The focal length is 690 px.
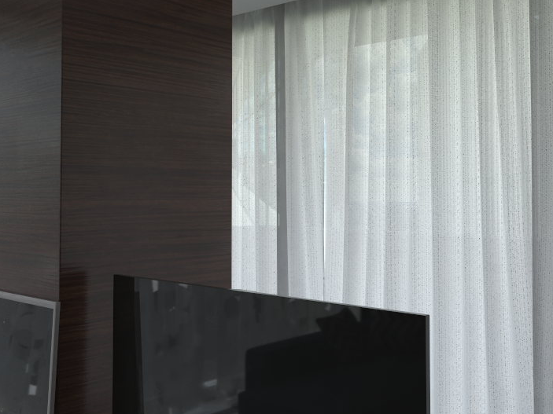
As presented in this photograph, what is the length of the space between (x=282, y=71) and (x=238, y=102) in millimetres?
368

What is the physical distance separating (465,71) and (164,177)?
1363 millimetres

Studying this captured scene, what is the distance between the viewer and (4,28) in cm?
265

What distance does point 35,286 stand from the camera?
2.49m

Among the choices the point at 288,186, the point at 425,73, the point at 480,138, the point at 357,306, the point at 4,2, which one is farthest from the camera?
the point at 288,186

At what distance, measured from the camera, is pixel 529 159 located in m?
2.78

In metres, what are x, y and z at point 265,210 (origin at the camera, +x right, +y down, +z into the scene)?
(-0.06, 0.02, 3.80)

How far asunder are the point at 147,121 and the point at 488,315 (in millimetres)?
1592

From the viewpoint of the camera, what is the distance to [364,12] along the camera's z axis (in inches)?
132

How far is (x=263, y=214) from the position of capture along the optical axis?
380 cm

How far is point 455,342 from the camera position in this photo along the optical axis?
10.1 feet

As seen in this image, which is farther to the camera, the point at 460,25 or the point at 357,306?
the point at 460,25

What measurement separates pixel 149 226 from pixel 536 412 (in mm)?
1684

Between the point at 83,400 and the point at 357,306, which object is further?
the point at 83,400

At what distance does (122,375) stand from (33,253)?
54 centimetres

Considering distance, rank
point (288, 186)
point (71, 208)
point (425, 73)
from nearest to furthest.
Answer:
point (71, 208) < point (425, 73) < point (288, 186)

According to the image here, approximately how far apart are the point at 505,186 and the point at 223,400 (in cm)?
150

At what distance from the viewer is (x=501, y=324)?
290 centimetres

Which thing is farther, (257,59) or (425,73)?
(257,59)

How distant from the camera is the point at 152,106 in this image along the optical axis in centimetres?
265

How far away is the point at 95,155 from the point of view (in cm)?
247

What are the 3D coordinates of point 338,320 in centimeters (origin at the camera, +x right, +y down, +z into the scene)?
(16, 29, 176)

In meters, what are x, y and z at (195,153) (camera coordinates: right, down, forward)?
(-0.33, -0.22, 2.80)
